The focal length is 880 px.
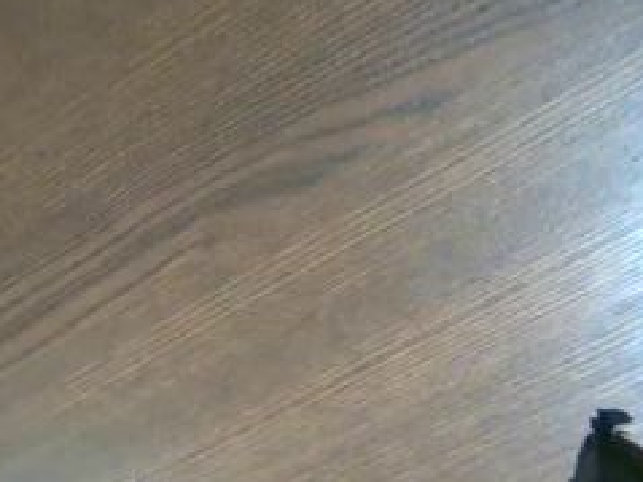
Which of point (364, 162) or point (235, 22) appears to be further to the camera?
point (364, 162)

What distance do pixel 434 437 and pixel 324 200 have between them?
4.16 inches

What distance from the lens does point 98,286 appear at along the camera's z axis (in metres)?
0.337

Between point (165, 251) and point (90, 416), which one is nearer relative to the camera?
point (165, 251)

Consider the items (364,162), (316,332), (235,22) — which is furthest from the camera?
(316,332)

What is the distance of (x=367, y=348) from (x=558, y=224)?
0.083 meters

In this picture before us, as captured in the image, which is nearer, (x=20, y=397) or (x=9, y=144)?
(x=9, y=144)

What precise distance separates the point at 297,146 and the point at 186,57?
52 mm

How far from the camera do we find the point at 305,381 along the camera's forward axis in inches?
13.93

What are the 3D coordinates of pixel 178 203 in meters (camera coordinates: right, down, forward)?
(-0.054, -0.014, 0.327)

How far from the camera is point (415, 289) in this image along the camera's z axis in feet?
1.123

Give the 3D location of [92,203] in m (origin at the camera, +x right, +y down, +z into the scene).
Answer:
(-0.087, -0.014, 0.325)

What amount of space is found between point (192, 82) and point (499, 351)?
153mm

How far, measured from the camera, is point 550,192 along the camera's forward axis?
332 millimetres

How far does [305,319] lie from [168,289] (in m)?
0.054

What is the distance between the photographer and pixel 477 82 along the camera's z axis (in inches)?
12.47

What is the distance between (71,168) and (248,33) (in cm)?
8.4

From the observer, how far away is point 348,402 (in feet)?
1.174

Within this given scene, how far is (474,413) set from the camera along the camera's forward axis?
36.1 centimetres

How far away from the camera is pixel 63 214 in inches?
12.84

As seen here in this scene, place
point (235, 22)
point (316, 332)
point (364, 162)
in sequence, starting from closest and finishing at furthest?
point (235, 22) → point (364, 162) → point (316, 332)

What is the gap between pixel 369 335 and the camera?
1.143 ft

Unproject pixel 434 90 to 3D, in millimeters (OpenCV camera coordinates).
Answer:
(38, -53, 317)
